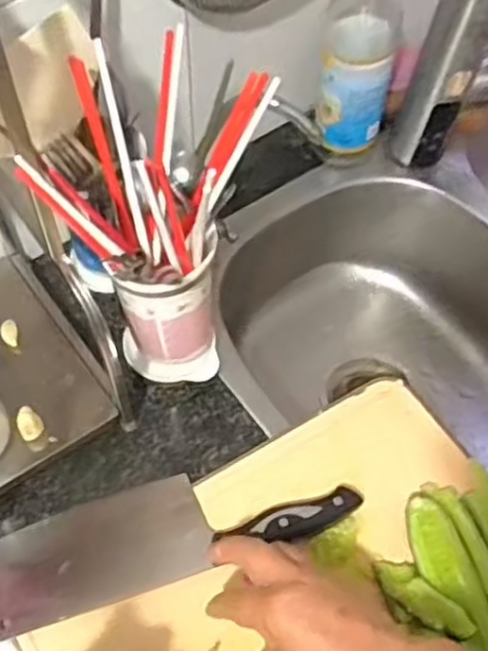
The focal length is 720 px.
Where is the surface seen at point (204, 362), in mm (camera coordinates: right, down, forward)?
(-37, 38, 648)

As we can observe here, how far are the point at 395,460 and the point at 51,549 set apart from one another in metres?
0.301

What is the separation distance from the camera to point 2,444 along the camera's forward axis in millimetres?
578

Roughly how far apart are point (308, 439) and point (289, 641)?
249mm

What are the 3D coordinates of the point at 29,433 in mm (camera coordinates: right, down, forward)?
(-180, 93, 581)

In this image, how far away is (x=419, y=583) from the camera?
1.738ft

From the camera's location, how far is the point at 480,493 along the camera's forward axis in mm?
583

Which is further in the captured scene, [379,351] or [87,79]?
[379,351]

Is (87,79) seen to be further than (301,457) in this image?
No

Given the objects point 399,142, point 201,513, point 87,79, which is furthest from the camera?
point 399,142

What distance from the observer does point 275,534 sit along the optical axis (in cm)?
55.3

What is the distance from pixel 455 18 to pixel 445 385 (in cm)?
36.3

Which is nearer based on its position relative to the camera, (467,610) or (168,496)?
(467,610)

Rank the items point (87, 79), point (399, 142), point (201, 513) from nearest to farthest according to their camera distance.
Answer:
point (87, 79) → point (201, 513) → point (399, 142)

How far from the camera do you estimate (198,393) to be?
660 mm

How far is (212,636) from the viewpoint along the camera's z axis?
0.519 metres

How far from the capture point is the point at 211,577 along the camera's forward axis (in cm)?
54.7

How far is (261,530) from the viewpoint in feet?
1.810

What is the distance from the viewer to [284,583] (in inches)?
16.15

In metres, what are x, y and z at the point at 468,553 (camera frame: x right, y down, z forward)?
(0.172, 0.179, 0.551)

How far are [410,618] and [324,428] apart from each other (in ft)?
0.580

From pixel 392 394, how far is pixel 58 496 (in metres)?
0.308

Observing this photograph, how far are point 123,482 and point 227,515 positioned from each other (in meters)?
0.100
